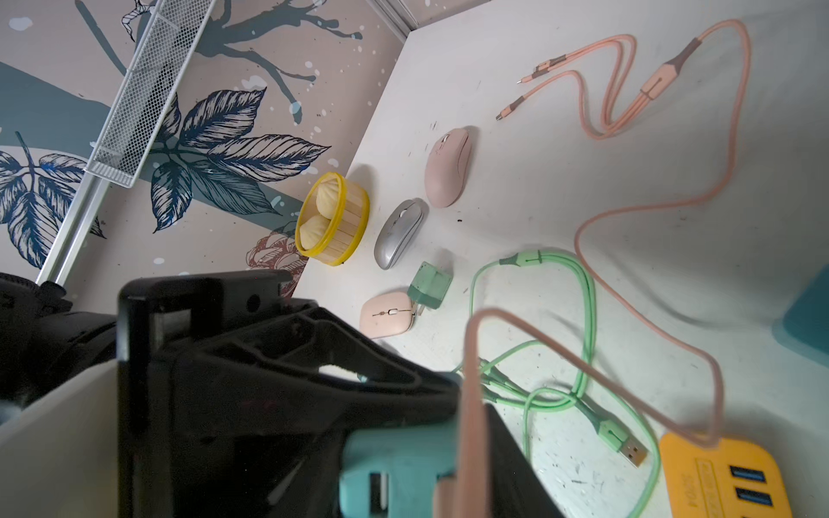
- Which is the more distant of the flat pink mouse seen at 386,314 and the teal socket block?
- the flat pink mouse
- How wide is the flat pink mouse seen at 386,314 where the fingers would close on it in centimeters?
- 5.7 cm
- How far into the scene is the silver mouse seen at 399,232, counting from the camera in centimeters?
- 43.9 cm
